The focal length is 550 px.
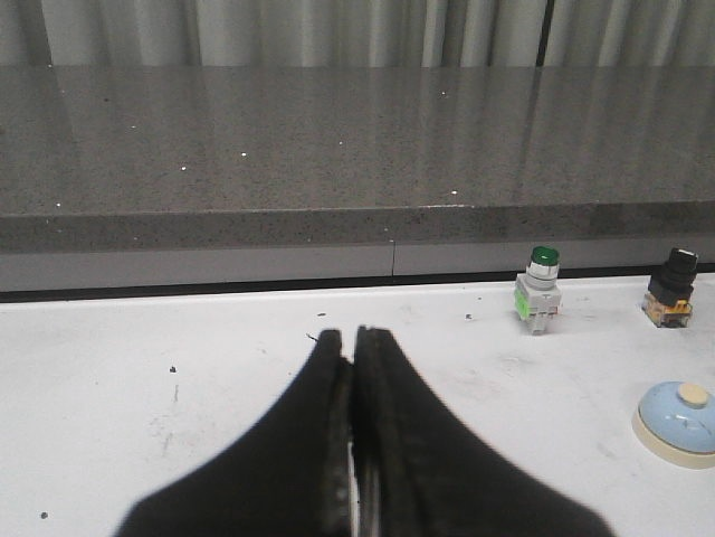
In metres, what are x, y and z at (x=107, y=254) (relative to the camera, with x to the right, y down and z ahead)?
(-0.245, 0.011, 0.539)

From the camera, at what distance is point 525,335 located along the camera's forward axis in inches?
20.44

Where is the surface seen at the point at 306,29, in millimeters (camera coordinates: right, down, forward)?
(-99, -408, 1050)

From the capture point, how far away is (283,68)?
42.11 inches

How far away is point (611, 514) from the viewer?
36.0 centimetres

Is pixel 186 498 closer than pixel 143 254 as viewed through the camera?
Yes

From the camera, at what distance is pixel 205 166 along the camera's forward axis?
2.037ft

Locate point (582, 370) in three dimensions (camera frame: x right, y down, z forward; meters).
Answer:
(0.194, 0.110, 0.478)

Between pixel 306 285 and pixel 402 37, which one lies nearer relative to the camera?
pixel 306 285

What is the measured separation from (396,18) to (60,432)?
0.930m

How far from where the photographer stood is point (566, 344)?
50.8cm

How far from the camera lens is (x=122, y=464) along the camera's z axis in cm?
38.7

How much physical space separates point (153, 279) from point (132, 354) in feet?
0.314

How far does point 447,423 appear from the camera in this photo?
8.1 cm

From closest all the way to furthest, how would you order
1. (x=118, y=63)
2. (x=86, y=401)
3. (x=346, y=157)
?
(x=86, y=401) < (x=346, y=157) < (x=118, y=63)

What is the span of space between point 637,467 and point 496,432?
0.098m

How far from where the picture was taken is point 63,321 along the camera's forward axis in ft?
1.720

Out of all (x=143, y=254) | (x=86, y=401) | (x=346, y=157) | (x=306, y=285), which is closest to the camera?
(x=86, y=401)

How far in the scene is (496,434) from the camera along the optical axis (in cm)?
41.6

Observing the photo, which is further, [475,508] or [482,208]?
[482,208]

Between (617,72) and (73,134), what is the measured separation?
0.970m

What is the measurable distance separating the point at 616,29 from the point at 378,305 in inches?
34.87

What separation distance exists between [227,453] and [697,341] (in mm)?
557
